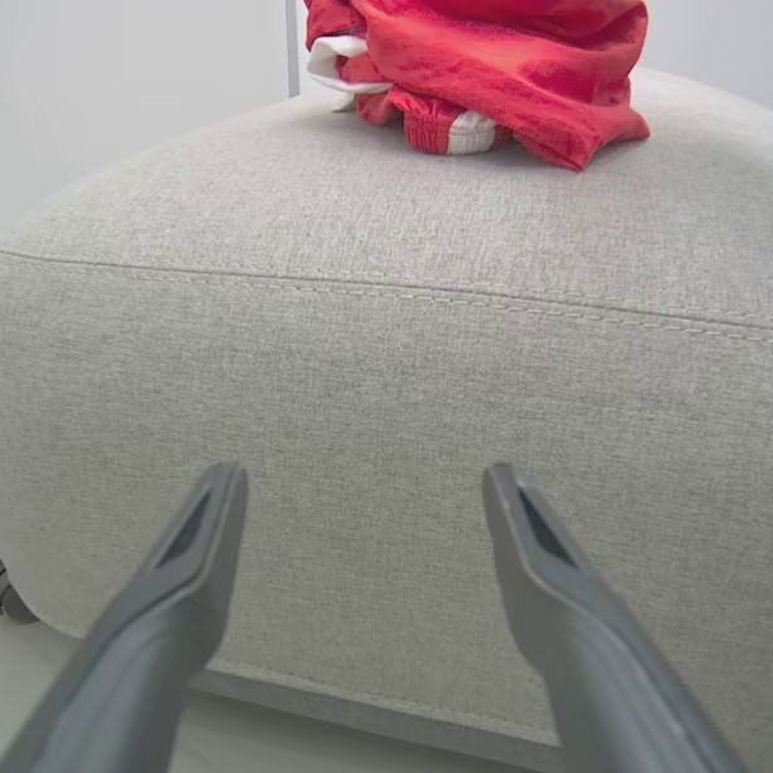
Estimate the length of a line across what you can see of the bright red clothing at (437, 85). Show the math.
Physical span ≈ 15.7 cm
Edge pixels: (324, 85), (630, 85)
Span in pixels = 630 − 324 = 306 px
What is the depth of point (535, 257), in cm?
23.6
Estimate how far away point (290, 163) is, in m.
0.303
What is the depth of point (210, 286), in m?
0.252
